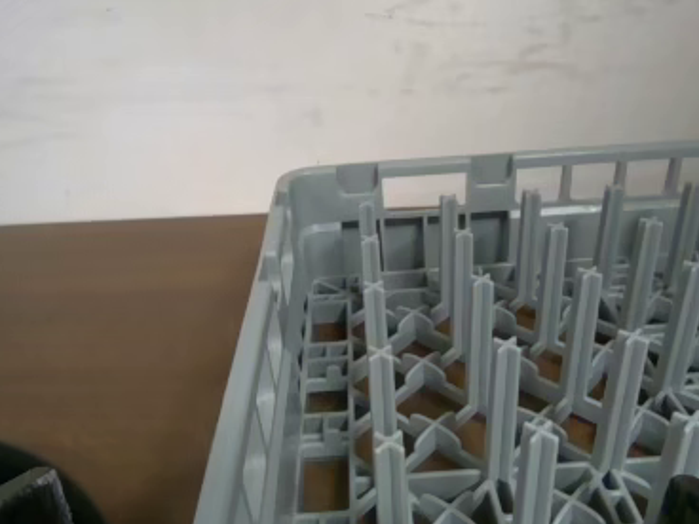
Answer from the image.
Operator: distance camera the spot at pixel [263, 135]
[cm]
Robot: 60.2 cm.
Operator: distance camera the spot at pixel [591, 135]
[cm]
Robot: 58.1 cm.
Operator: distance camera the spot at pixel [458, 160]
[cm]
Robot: 44.8 cm.
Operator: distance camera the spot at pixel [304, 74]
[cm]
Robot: 57.2 cm.
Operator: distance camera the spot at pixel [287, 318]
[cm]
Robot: 33.1 cm.
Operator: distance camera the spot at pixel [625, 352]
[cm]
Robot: 26.0 cm.
